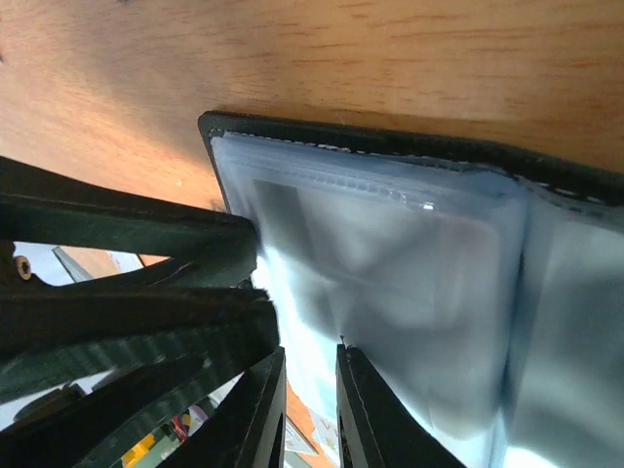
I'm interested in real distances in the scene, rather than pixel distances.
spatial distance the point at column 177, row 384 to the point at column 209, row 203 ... 0.070 m.
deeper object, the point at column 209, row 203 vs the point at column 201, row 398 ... The point at column 209, row 203.
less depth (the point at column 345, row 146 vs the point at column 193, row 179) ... The point at column 345, row 146.
